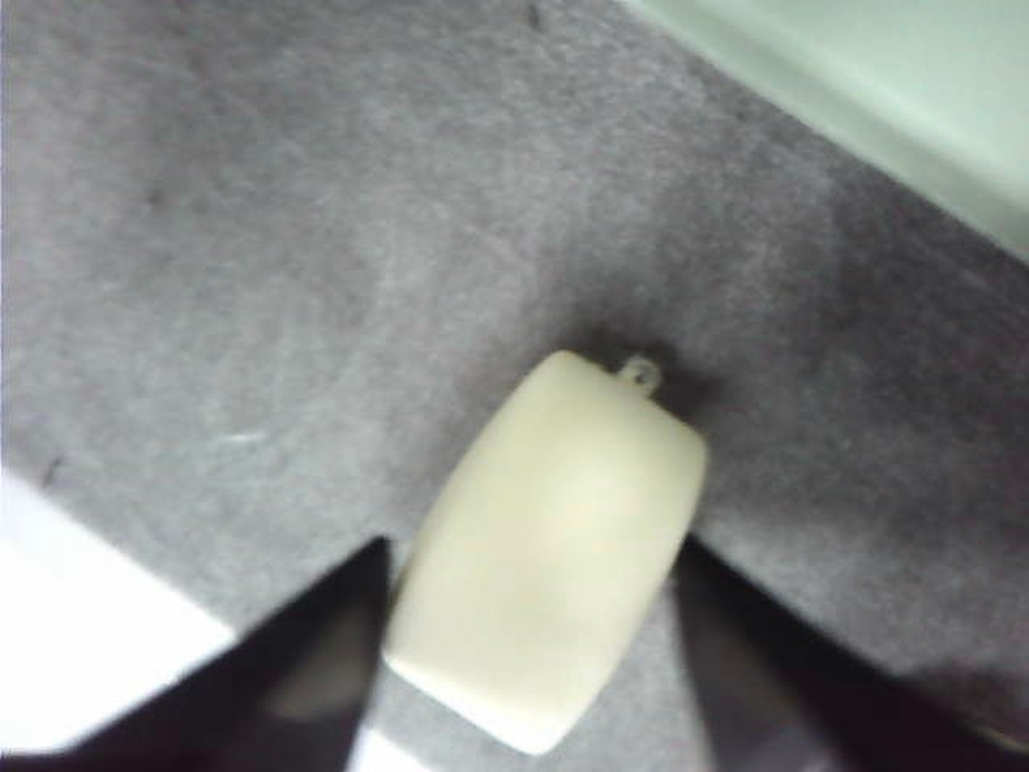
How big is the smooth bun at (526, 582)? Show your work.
Real span: about 6.4 cm
Edges: (450, 707), (657, 369)
Span in pixels = sqrt((657 - 450)^2 + (707 - 369)^2) = 396 px
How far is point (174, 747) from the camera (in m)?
0.067
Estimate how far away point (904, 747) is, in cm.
6.7
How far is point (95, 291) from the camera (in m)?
0.147
